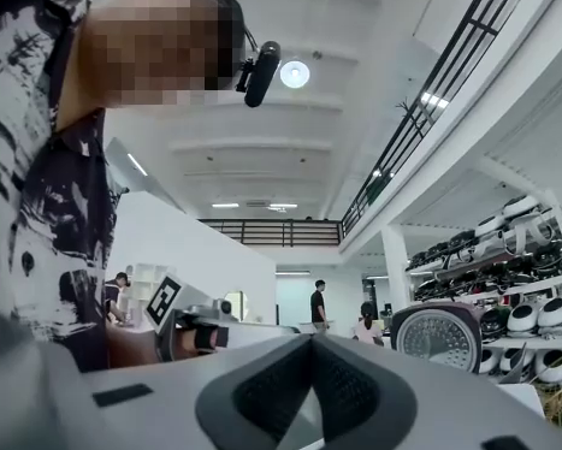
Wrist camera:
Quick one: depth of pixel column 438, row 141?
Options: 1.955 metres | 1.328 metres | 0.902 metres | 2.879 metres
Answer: 1.328 metres
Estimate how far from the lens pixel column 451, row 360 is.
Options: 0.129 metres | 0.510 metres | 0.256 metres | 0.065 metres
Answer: 0.256 metres
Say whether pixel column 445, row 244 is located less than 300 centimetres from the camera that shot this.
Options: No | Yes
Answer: Yes
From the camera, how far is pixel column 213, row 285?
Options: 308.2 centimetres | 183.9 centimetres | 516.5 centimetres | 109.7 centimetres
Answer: 308.2 centimetres
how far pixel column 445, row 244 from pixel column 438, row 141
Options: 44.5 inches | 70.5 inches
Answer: 44.5 inches
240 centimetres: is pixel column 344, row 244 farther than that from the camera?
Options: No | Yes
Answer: Yes
